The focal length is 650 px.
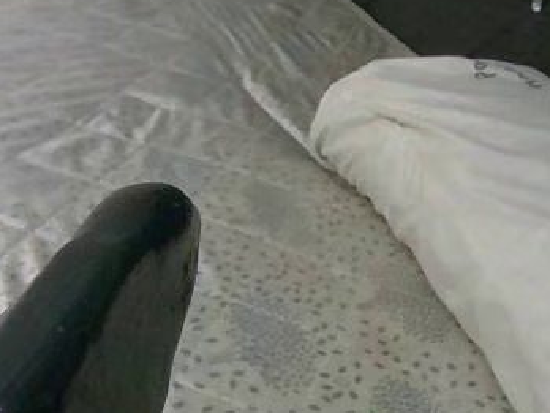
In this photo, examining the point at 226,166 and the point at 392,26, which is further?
the point at 392,26

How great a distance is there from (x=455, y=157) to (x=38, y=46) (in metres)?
0.617

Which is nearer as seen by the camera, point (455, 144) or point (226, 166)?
point (455, 144)

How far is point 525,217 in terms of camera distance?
0.531 meters

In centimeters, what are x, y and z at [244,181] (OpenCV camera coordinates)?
(-3.4, -3.0, 74.6)

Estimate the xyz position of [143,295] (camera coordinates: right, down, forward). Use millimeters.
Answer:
(-16, 11, 83)

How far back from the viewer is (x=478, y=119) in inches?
24.81

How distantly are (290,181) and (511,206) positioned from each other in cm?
29.0

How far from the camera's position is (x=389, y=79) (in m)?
0.721

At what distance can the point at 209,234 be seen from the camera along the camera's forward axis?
66.3 centimetres

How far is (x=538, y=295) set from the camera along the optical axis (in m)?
0.495

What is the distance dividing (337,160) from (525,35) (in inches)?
14.62

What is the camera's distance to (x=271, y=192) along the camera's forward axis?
73.8cm

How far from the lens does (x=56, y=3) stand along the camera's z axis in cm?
103.1

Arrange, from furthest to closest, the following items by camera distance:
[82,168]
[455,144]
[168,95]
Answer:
1. [168,95]
2. [82,168]
3. [455,144]

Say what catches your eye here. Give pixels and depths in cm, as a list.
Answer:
- pillow (511, 181): 55.9 cm

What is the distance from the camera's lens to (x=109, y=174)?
71.8 cm

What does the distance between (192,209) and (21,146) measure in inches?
27.20
